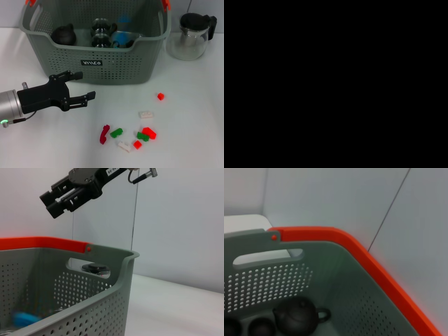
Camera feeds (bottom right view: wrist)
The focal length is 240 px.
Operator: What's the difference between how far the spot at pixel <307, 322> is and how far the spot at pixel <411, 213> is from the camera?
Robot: 10.5 cm
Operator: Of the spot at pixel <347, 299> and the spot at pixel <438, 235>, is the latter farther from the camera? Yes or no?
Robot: No
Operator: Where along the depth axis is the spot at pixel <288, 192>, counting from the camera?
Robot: 58.2 cm
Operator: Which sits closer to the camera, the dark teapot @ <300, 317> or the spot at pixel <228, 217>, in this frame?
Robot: The dark teapot @ <300, 317>
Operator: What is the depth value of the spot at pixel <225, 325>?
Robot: 40.5 cm
